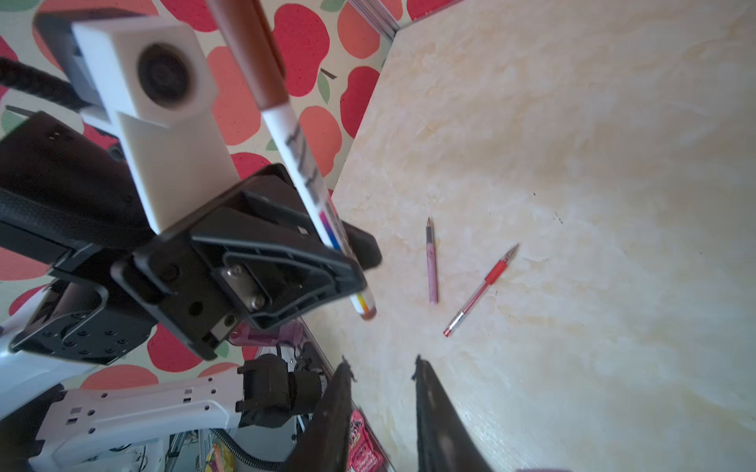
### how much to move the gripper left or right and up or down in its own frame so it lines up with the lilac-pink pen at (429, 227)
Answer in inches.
It's 3.0 inches right and 3.9 inches down.

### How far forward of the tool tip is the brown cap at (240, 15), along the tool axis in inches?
Around 1.1 inches to go.

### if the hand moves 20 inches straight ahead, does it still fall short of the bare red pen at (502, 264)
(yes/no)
No.

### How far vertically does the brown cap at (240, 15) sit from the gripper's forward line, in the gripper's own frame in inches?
Approximately 4.0 inches up.

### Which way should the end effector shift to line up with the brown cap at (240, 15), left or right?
Easy: left.

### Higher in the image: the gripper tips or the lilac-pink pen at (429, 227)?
The lilac-pink pen at (429, 227) is higher in the image.

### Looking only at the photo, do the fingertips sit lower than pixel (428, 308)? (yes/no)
Yes.

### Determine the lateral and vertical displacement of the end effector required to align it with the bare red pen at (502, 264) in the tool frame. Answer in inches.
You'd move 5.7 inches right and 3.6 inches down.

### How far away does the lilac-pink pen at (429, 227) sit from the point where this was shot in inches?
16.0 inches from the camera.

